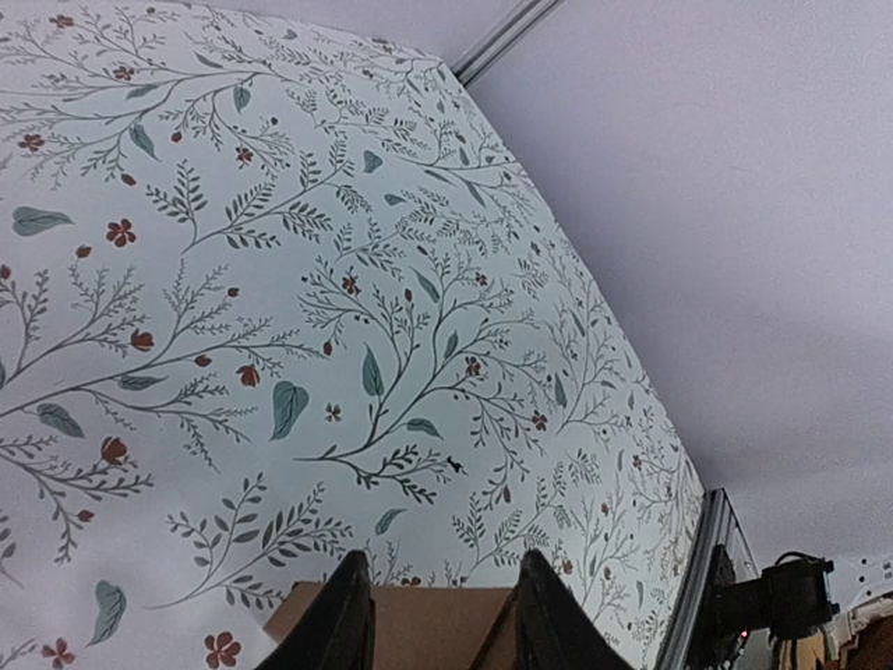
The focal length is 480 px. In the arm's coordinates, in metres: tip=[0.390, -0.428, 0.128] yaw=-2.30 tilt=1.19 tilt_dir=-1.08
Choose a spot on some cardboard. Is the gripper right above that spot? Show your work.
Cardboard: pixel (438, 628)
Where the gripper would land: (246, 584)
Offset right in the picture ~ 0.011 m
Offset up in the picture ~ -0.012 m
Picture right, in the arm's axes = (cos(yaw), sin(yaw)) = (cos(-2.30), sin(-2.30)) = (-0.666, -0.746)
Picture up, in the arm's axes = (-sin(yaw), cos(yaw)) = (0.746, -0.666)
Move = offset right * picture right + offset up * picture up = 0.011 * (-0.666, -0.746) + (-0.012) * (0.746, -0.666) = (-0.016, 0.000) m
Target = tip + move = (0.390, -0.428) + (-0.016, 0.000) = (0.374, -0.428) m
Length of the move = sqrt((-0.016)**2 + 0.000**2) = 0.016 m
Lined up (within 0.02 m)? 0.016 < 0.02, so yes
